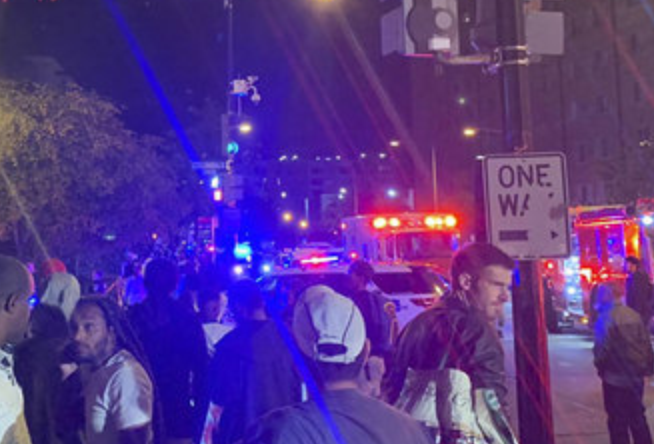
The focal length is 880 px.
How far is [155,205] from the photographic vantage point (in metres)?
35.3

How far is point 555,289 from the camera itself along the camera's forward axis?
1028 inches

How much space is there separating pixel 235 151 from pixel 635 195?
32149 millimetres

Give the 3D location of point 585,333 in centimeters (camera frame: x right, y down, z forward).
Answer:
(682, 294, 2495)

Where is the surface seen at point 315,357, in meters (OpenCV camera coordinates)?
(-0.04, 0.43, 2.89)

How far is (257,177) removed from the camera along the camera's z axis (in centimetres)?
4958

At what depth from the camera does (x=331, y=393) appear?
113 inches

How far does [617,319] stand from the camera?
9.85 m

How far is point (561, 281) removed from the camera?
2587 centimetres

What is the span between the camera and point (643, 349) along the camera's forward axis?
31.7 ft

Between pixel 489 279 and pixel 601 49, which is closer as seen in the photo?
pixel 489 279

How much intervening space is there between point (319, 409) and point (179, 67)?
5841 centimetres

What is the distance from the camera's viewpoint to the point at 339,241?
37671 mm

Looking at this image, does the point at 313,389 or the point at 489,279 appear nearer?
the point at 313,389

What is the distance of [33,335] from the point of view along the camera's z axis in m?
4.85

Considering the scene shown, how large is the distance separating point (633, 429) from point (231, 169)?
21.5 m

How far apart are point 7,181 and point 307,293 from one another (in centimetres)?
2869

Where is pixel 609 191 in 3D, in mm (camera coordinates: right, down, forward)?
(17911, -2078, 59463)

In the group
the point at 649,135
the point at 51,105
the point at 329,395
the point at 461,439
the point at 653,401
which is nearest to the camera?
the point at 329,395

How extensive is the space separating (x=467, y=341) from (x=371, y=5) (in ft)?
168

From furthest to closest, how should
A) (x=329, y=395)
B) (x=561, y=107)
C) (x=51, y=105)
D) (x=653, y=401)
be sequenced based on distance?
(x=561, y=107)
(x=51, y=105)
(x=653, y=401)
(x=329, y=395)

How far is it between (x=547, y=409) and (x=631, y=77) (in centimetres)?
5646

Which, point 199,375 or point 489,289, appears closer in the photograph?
point 489,289
